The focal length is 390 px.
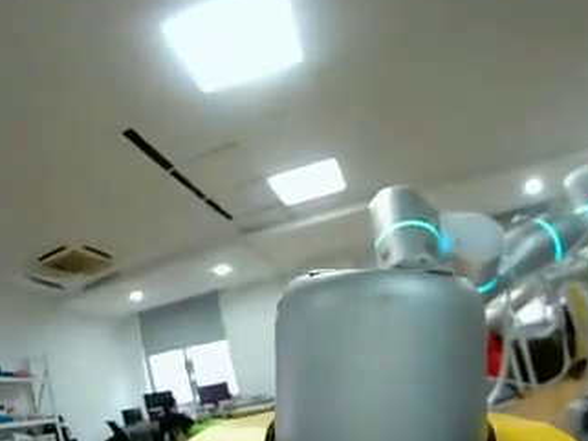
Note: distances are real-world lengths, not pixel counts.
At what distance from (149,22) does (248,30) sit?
50.2cm

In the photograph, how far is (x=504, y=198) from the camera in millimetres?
4557

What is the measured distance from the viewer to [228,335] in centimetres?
504.5

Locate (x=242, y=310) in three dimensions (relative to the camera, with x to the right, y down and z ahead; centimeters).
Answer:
(-72.1, 118.9, 514.5)

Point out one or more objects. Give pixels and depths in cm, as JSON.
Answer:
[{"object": "silver cylindrical inspection probe", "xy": [380, 350], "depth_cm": 7.2}]

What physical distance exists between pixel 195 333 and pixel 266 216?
2225 mm

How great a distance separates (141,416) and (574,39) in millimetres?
6521

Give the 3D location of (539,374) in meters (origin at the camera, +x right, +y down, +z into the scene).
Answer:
(2.866, 1.855, 3.697)

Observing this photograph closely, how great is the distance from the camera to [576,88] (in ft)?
8.384

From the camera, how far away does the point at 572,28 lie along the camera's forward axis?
1901 mm

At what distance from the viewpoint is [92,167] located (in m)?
2.521

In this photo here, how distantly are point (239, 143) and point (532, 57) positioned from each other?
219.3 centimetres

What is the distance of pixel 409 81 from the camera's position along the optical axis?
242.5 centimetres

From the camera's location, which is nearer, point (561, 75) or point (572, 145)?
point (561, 75)

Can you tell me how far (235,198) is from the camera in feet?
11.492

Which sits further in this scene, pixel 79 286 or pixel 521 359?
pixel 79 286

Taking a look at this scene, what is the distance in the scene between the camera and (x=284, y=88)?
91.37 inches

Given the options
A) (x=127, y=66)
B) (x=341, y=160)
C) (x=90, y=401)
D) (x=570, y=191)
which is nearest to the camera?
(x=570, y=191)
